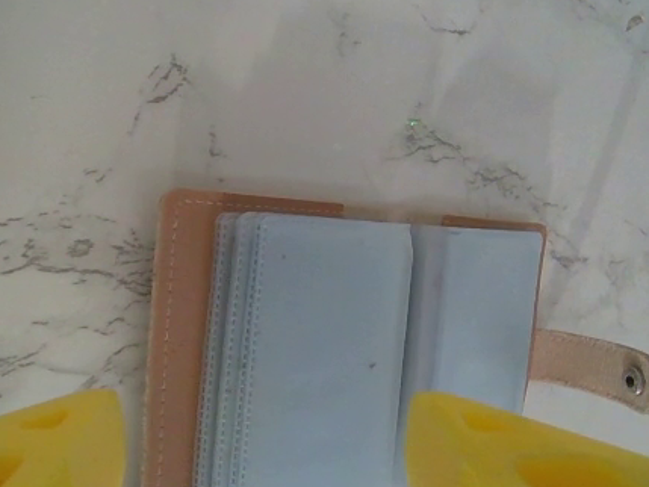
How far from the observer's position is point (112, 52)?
12.9 cm

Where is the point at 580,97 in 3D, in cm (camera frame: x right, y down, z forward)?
(10.3, -6.0, 25.2)

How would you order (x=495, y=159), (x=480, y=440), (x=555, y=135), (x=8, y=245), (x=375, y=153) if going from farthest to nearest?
(x=555, y=135) > (x=495, y=159) > (x=375, y=153) > (x=8, y=245) > (x=480, y=440)

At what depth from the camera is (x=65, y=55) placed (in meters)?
0.123

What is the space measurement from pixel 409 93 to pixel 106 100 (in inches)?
3.85

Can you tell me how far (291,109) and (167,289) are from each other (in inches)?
2.38

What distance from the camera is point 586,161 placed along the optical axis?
260mm

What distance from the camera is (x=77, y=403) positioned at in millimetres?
81

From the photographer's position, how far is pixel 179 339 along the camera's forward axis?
5.45 inches

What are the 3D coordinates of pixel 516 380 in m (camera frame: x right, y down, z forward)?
(0.069, 0.050, 0.223)

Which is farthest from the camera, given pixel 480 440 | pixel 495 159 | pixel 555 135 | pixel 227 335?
pixel 555 135

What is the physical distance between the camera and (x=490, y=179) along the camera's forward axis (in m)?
0.221

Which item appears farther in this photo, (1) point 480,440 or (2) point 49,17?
(2) point 49,17

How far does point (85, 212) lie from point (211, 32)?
0.054m

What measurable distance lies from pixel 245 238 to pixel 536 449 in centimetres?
8.3

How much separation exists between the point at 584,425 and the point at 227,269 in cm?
21.5

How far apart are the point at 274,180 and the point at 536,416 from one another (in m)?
0.165

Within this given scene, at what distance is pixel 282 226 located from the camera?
144 millimetres

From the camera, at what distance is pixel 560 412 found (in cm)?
26.9

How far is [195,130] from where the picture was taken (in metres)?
0.144

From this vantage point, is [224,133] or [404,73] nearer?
[224,133]

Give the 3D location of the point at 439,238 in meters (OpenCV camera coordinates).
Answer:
(0.034, -0.002, 0.182)

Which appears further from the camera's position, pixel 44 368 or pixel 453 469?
pixel 44 368
